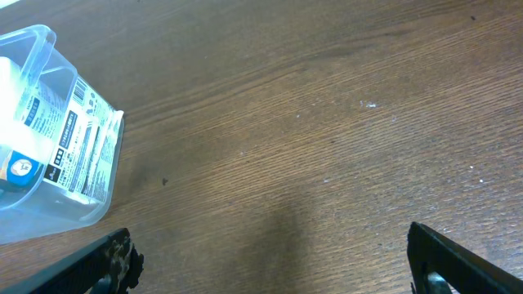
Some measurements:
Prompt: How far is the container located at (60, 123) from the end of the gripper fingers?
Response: About 0.167 m

